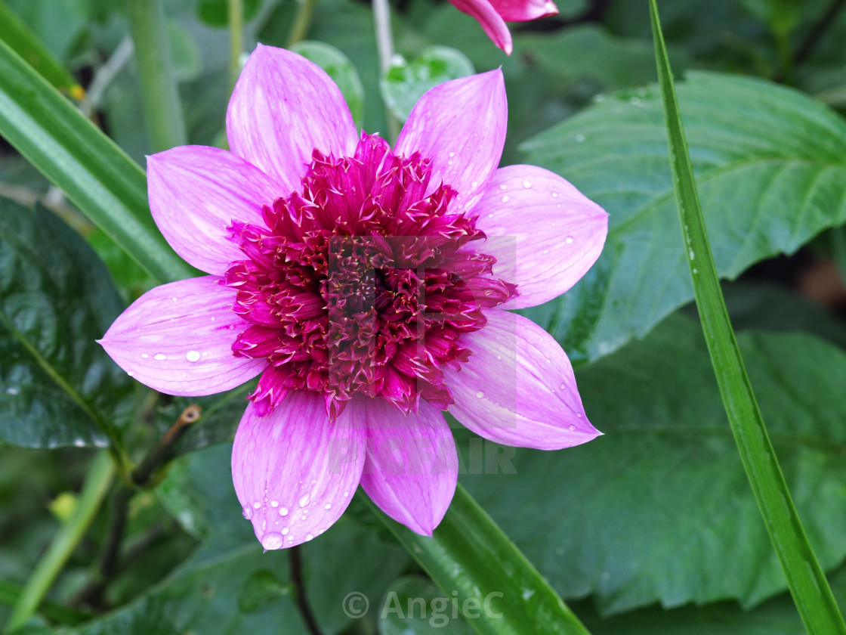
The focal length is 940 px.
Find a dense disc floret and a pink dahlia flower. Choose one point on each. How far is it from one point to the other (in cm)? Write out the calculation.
Dense disc floret: at (360, 282), depth ≈ 13.6 cm
Pink dahlia flower: at (362, 293), depth ≈ 13.7 cm
Gap in the image plane ≈ 0.2 cm
Depth gap = 13.7 − 13.6 = 0.1 cm
Straight-line distance = √(gap in the image plane² + depth gap²) = √(0.2² + 0.1²) = 0.2 cm
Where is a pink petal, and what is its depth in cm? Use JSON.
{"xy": [182, 339], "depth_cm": 13.6}
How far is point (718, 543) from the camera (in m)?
0.202
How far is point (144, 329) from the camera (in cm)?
13.5
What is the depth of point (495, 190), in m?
0.145
